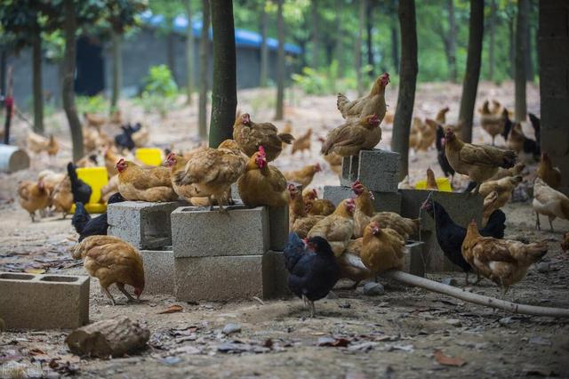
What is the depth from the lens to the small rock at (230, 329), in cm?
690.6
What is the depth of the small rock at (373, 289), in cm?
850.0
